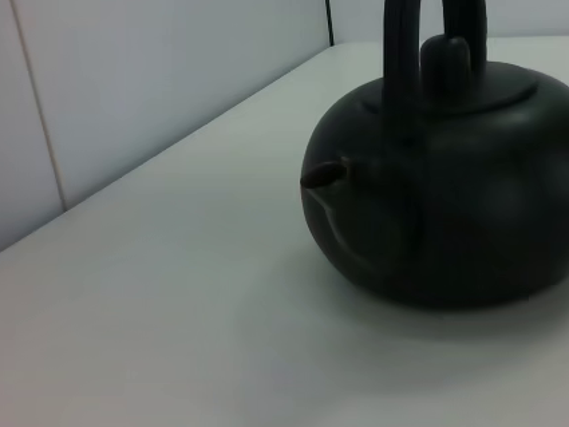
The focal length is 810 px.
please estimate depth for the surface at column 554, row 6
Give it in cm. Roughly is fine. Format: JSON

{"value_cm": 74}

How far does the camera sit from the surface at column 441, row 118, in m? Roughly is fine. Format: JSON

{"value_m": 0.32}

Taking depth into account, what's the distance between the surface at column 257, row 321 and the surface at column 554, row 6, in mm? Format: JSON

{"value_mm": 508}

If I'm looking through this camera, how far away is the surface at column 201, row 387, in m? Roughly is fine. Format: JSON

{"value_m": 0.33}

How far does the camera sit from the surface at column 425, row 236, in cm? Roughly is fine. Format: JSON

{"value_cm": 32}

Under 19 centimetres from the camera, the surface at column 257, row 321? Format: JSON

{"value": false}

